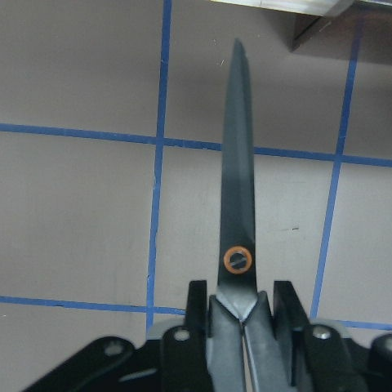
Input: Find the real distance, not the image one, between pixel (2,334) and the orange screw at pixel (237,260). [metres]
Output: about 0.516 metres
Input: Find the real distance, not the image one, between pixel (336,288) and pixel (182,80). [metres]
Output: about 0.354 metres
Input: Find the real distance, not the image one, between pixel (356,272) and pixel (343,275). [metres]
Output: about 0.019 metres
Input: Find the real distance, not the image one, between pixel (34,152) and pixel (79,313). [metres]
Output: about 0.227 metres
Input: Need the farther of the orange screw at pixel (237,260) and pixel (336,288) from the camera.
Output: pixel (336,288)
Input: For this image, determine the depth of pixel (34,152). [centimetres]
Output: about 49.8 centimetres
